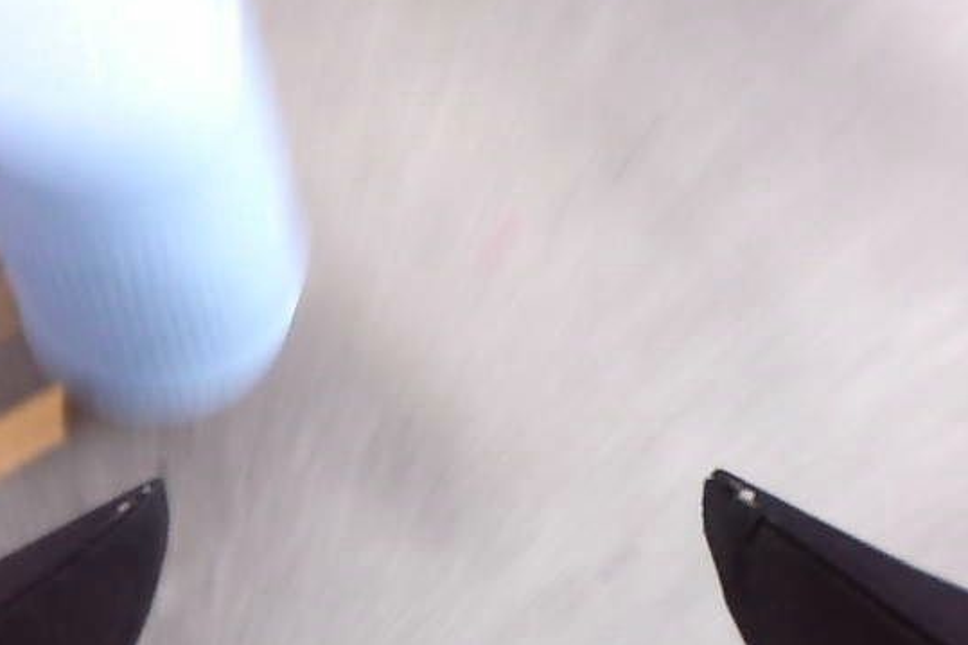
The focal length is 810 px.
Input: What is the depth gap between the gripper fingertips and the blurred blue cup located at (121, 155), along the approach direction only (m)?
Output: 0.036m
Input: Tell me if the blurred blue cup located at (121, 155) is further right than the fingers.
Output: No
